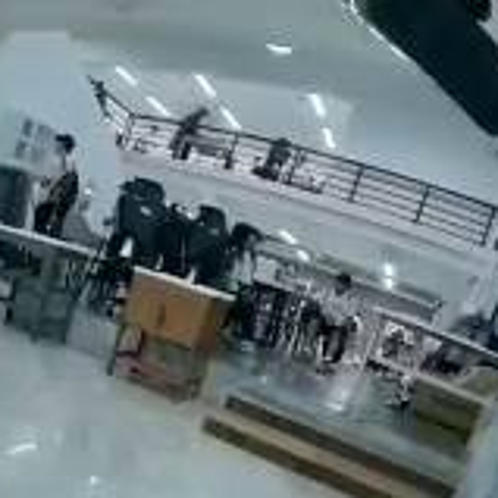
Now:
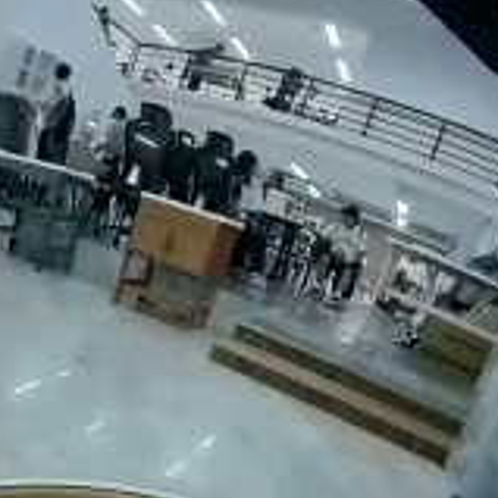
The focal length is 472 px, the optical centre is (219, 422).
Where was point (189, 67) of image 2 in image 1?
[180, 137]
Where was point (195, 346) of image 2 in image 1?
[187, 417]
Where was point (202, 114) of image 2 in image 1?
[192, 183]
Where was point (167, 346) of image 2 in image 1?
[159, 418]
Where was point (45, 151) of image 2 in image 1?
[43, 224]
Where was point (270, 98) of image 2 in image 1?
[259, 167]
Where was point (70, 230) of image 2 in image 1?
[65, 301]
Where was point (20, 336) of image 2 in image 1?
[14, 411]
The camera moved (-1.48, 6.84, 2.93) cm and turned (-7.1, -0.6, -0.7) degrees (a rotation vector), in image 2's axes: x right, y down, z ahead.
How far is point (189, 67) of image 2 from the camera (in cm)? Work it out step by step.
Match in image 1: (180, 137)
Lens distortion: too large to triangulate
Depth ≈ 420.6 cm
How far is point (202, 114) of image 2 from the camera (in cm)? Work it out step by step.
Match in image 1: (192, 183)
Lens distortion: too large to triangulate
Depth ≈ 435.9 cm
